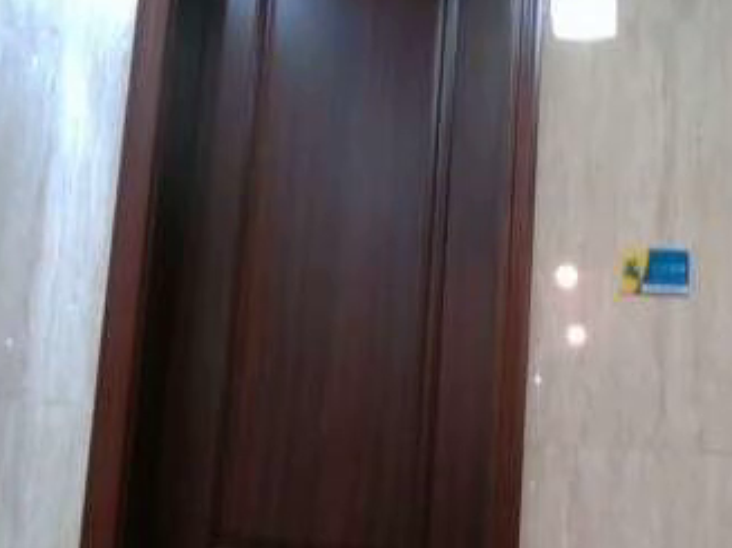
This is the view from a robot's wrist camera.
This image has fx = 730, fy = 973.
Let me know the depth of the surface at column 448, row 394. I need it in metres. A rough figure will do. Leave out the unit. 1.4
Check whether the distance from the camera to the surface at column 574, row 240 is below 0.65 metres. no
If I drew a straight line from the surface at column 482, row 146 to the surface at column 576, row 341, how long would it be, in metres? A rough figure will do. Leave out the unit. 0.4
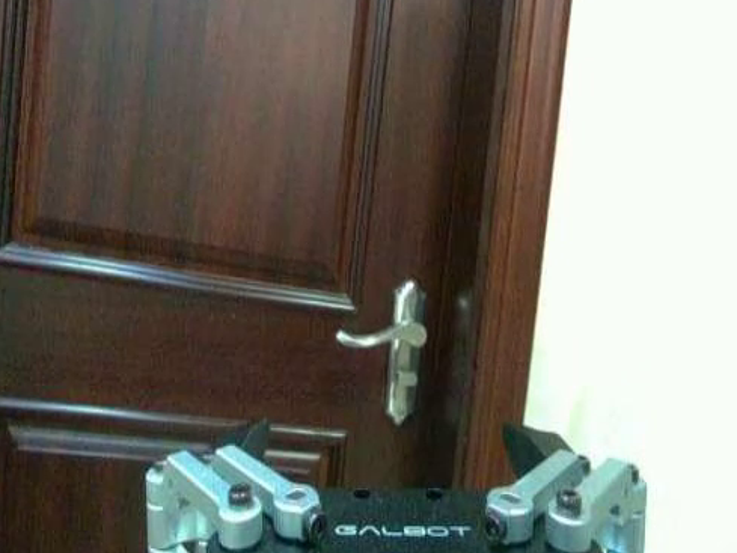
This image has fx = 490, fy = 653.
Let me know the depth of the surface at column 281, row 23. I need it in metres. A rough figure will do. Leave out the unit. 0.6
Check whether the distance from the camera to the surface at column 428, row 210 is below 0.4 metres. no
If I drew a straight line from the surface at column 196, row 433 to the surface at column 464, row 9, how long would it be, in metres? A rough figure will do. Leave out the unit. 0.5
